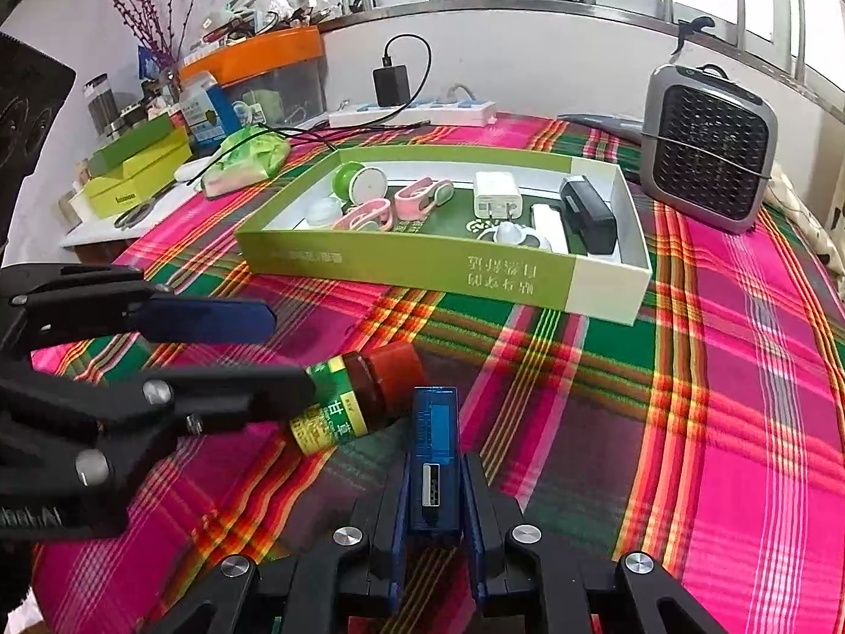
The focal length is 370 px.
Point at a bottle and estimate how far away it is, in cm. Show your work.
Location: (361, 389)
Edges: (338, 356), (366, 433)
Span in pixels = √((366 − 338)² + (433 − 356)²) = 82 px
Physical span ≈ 3.0 cm
Distance from the camera = focal length × physical span ÷ span in pixels = 370 × 3.0 ÷ 82 = 13.5 cm
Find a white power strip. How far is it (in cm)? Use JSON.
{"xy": [471, 111], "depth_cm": 39.2}
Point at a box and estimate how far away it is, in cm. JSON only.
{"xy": [601, 287], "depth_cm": 15.6}
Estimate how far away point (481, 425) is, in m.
0.14
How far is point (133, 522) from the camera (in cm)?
12.2
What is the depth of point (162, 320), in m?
0.11
